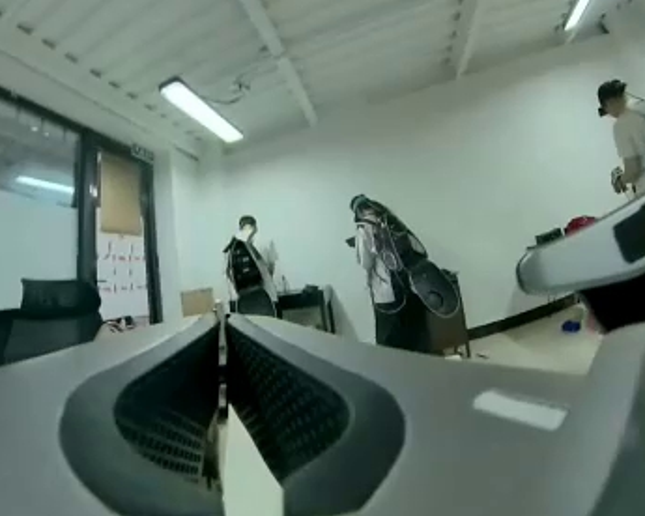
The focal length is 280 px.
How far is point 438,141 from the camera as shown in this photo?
10.446ft

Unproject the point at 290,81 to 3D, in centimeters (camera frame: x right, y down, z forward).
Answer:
(-21.1, -164.4, 233.5)

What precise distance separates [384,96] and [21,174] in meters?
3.94

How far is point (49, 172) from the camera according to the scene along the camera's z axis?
1.52 metres

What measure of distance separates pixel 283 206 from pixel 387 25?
7.452 feet

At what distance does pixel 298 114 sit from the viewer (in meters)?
3.29

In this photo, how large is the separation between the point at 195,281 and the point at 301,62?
2.64 m

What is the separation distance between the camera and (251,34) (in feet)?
5.83

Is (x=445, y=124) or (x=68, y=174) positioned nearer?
(x=68, y=174)

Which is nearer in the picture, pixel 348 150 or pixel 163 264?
pixel 163 264

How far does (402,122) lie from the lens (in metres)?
3.22

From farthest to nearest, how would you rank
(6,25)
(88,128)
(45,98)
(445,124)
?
(445,124), (88,128), (45,98), (6,25)

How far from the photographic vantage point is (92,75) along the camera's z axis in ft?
4.99

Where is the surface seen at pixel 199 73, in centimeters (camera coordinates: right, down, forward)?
(-106.1, -169.5, 205.3)

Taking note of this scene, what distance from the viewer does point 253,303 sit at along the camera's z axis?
2401 millimetres

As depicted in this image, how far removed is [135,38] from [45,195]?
1.53 meters

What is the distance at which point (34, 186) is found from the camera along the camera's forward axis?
1.39m

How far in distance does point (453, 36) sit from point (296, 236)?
2.85 m

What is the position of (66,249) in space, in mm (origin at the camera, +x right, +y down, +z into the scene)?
(-2037, 60, 1709)

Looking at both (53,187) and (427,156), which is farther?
(427,156)

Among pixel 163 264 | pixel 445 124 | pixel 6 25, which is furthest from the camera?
pixel 445 124

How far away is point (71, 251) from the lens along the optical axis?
1759mm

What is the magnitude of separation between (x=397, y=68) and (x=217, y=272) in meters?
3.24
